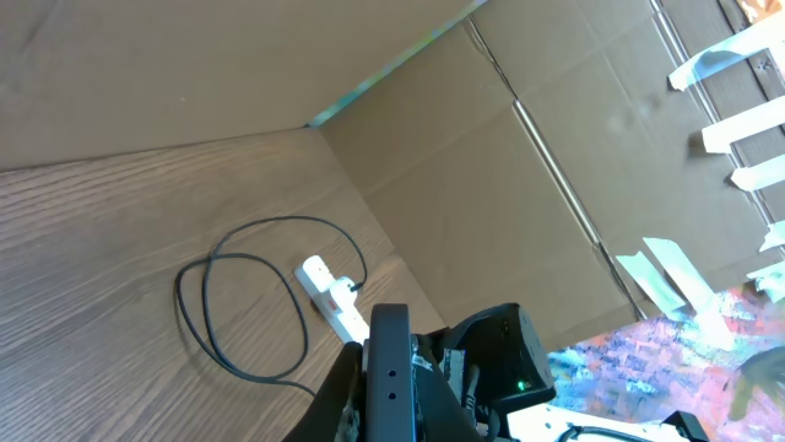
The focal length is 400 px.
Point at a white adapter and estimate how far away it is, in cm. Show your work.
Location: (331, 294)
Edge pixels: (320, 311), (350, 289)
Span in the image = √((350 − 320)² + (311 − 289)²) = 37 px
Physical span ≈ 6.5 cm
Distance = focal length × physical span / span in the image = 400 × 6.5 / 37 = 70.3 cm
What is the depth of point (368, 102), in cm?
98.2
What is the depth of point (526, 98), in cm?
88.2
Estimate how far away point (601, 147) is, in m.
0.87
